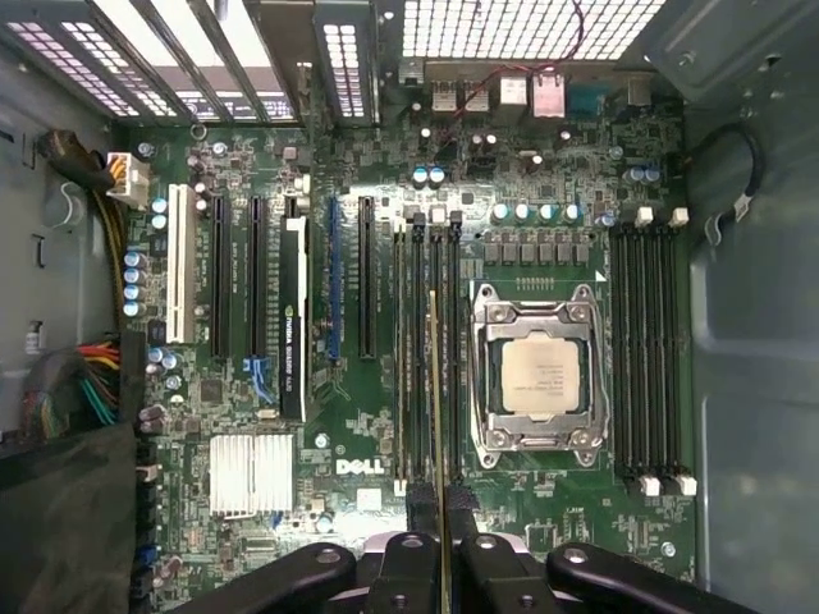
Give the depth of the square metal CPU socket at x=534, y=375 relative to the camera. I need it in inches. Somewhere near 11.0 in.
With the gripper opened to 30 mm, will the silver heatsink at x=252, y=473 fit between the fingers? No.
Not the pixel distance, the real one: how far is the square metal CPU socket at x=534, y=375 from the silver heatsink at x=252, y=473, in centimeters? It comes to 16.2 cm.
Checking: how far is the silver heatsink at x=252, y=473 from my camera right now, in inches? The silver heatsink at x=252, y=473 sits about 10.7 in away.
